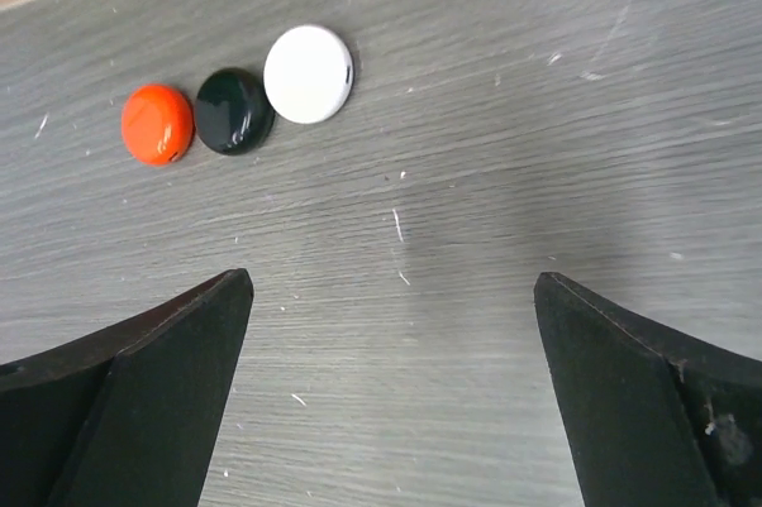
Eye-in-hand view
> What's the remaining forward stroke to the orange puck at x=156, y=115? Reply in plain English.
Approx. 15.5 centimeters.
> Tell me the sideways distance I'd have to cover to line up with the orange puck at x=156, y=115. Reply in plain English.
Close to 14.2 centimeters to the left.
